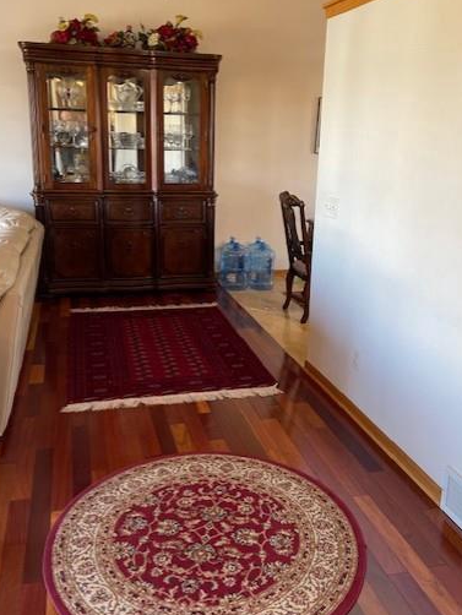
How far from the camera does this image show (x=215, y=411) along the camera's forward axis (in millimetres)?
3116

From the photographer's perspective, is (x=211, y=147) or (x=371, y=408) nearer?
(x=371, y=408)

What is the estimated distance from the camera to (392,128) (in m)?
2.58

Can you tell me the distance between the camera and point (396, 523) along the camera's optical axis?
2.24m

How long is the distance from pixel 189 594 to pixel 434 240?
1.60 metres

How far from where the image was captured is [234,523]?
222cm

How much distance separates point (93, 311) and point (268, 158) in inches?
94.0

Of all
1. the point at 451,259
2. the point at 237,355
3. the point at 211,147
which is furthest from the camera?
the point at 211,147

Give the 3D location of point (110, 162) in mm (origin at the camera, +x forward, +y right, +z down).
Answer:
(4949, -1033, -1250)

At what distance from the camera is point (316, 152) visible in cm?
581

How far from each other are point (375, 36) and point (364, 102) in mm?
298

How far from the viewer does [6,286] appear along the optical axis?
9.07ft

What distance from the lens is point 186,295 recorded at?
17.2 feet

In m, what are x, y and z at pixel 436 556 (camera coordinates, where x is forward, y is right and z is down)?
(2.07, 0.74, 0.90)

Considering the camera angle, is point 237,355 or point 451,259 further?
point 237,355

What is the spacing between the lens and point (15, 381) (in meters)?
3.06

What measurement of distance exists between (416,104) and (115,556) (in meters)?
2.13

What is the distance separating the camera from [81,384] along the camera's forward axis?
338 centimetres

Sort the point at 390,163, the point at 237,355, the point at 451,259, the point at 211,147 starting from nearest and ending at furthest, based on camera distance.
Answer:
1. the point at 451,259
2. the point at 390,163
3. the point at 237,355
4. the point at 211,147

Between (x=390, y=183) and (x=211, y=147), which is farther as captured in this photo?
(x=211, y=147)

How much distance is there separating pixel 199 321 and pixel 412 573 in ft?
9.12

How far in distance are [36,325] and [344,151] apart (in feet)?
8.67

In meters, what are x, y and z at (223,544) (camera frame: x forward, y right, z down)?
(2.10, -0.03, 0.86)
